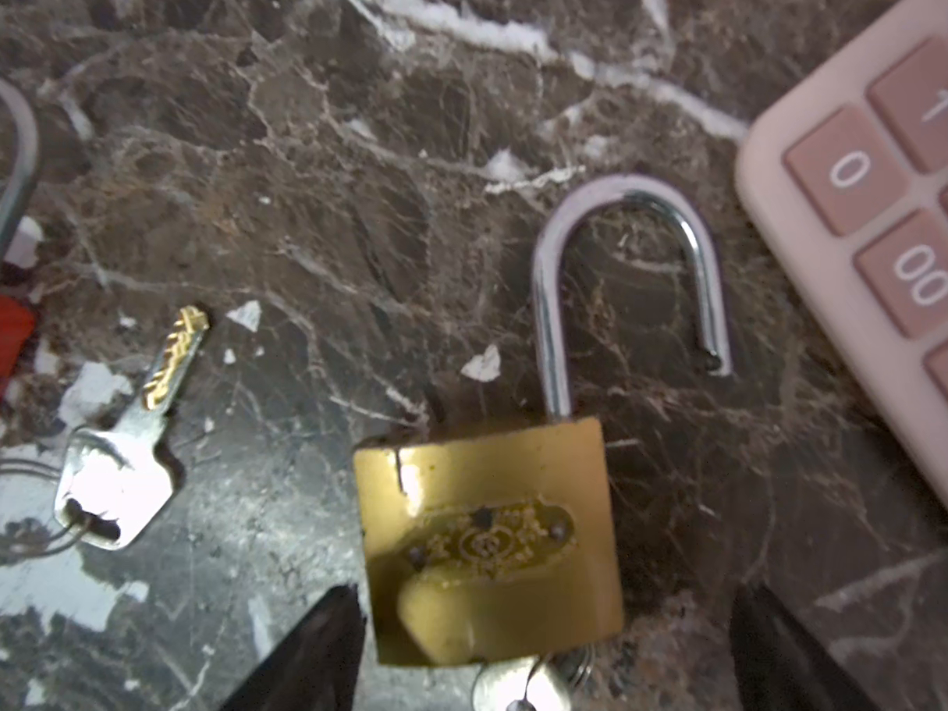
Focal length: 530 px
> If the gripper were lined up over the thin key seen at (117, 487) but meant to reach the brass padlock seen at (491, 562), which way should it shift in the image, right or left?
right
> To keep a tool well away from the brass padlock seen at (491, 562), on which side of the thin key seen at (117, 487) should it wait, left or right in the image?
left
